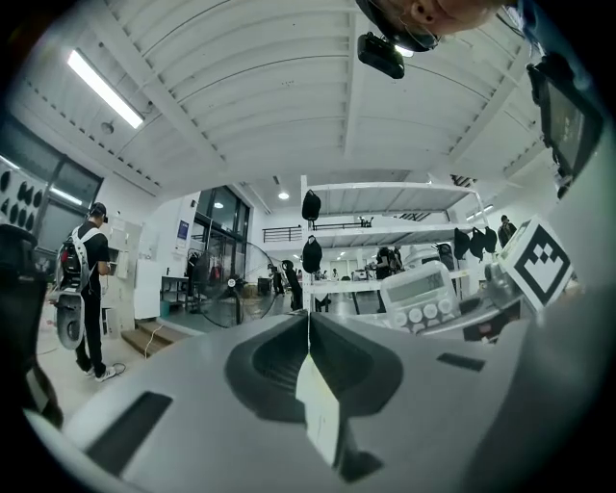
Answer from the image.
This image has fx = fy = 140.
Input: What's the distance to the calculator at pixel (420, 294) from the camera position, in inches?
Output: The camera is 5.9 in from the calculator at pixel (420, 294).
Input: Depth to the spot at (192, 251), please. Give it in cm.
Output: Estimated at 334.0 cm.
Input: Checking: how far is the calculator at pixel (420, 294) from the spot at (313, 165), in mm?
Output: My estimate is 2191 mm.
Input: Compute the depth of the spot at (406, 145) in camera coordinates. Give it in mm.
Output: The camera is 1726 mm from the spot at (406, 145).
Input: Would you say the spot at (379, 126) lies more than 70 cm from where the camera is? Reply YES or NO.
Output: YES
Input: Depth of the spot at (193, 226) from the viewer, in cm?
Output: 373.7 cm.
